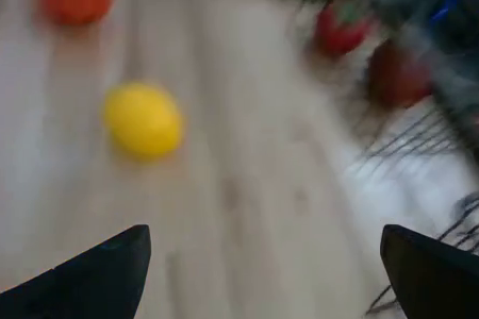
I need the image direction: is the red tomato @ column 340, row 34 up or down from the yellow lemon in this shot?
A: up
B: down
A

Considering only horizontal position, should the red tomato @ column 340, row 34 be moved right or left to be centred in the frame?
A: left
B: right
A

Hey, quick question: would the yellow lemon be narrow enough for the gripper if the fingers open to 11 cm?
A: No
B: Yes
B

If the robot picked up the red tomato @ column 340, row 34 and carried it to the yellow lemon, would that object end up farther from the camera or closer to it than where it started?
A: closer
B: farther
A

